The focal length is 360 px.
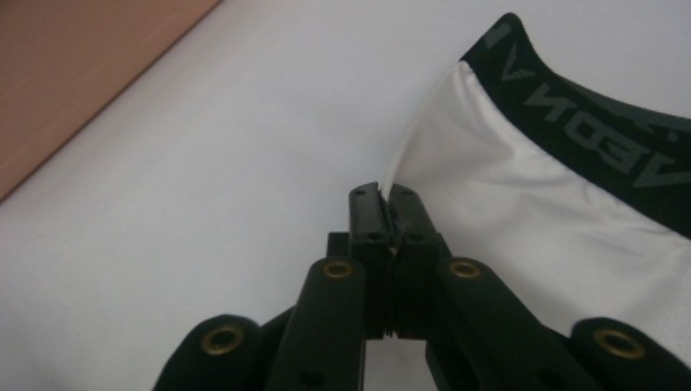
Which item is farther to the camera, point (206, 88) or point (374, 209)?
point (206, 88)

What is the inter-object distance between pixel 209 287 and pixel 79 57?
144 millimetres

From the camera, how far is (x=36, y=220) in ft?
0.61

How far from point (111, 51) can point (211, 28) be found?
0.06 meters

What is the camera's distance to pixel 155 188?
0.602ft

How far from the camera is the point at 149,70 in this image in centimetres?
22.5

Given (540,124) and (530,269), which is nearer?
(530,269)

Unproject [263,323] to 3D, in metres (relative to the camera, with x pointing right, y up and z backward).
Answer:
(-0.033, -0.052, -0.143)

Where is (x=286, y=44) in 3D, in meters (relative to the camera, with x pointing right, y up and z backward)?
(-0.036, 0.092, -0.215)

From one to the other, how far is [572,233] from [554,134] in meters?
0.04

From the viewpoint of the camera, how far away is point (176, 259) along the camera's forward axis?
0.16 meters

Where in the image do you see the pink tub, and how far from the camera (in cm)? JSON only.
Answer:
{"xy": [83, 67], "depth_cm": 19.1}

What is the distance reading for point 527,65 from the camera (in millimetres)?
174

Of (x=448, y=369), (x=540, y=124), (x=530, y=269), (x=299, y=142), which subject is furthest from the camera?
(x=299, y=142)

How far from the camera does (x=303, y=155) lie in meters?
0.18

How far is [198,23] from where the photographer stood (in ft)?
0.78

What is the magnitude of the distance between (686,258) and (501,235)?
67 millimetres

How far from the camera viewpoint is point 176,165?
0.19 metres
